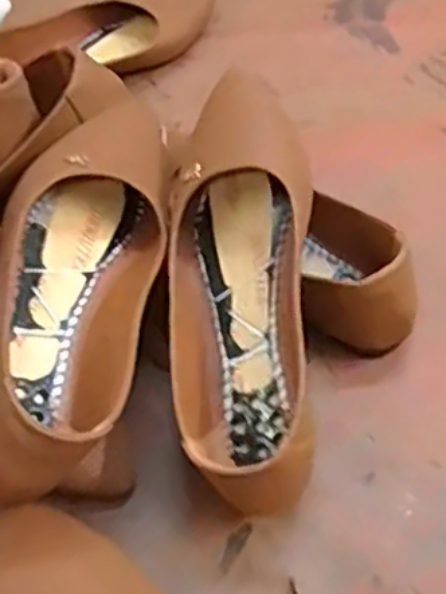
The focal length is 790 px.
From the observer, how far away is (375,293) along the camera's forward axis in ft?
1.435

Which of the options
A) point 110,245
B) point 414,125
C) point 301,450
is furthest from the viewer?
point 414,125

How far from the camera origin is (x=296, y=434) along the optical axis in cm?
38.0

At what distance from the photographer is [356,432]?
1.510 feet

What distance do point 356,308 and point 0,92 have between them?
0.250m

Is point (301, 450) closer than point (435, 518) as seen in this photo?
Yes

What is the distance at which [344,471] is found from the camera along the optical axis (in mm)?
448

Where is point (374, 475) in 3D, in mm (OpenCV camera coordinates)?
(84, 97, 448)

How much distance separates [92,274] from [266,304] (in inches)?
4.01

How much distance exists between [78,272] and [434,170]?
0.264 meters

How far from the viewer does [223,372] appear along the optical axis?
45.4cm

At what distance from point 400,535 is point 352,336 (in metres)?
0.108

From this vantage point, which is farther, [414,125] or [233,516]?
[414,125]

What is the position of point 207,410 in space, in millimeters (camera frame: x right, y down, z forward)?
(-8, 61, 444)

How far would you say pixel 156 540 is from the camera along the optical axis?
0.436 metres

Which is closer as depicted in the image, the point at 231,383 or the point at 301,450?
the point at 301,450

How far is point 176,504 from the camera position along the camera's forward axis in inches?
17.36

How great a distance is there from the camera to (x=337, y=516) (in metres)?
0.433

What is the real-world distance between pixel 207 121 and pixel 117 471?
204 mm

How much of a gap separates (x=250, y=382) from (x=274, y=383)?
1.4 centimetres

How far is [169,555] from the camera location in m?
0.432

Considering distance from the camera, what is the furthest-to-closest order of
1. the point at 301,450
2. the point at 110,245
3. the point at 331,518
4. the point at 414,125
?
the point at 414,125 > the point at 110,245 > the point at 331,518 > the point at 301,450

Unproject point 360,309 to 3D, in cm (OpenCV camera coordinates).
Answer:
(7.7, 0.7, 44.2)
